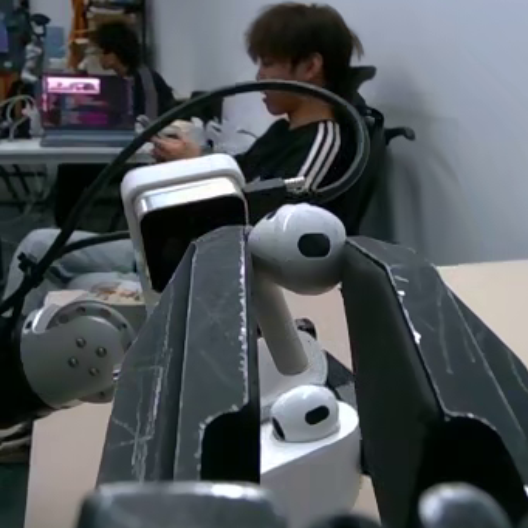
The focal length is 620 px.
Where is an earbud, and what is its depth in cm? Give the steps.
Position in the image: (299, 240)
Edges: (298, 205), (298, 293)
Apparent size = 293 - 205 = 88 px
True size ≈ 1.4 cm
Depth = focal length × true size / apparent size = 620 × 1.4 / 88 = 9.9 cm
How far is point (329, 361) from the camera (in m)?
0.234
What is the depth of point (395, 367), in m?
0.070
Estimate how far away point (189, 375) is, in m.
0.063
